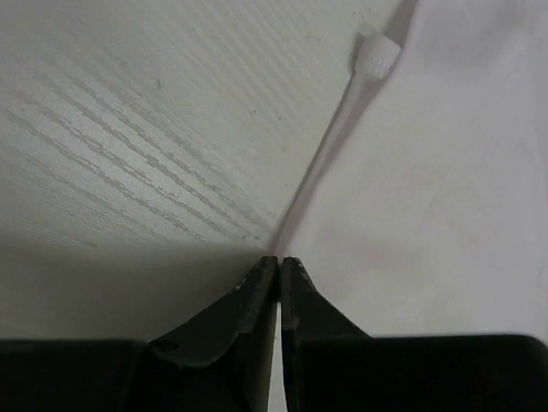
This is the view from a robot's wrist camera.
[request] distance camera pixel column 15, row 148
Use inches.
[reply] 3.8 inches
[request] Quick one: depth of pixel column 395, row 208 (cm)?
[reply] 20.2 centimeters
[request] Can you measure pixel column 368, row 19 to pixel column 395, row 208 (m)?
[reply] 0.084 meters
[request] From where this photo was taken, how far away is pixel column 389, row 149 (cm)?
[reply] 19.1 centimeters
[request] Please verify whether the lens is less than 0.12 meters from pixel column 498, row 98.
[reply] No
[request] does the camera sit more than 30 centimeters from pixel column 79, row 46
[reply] No
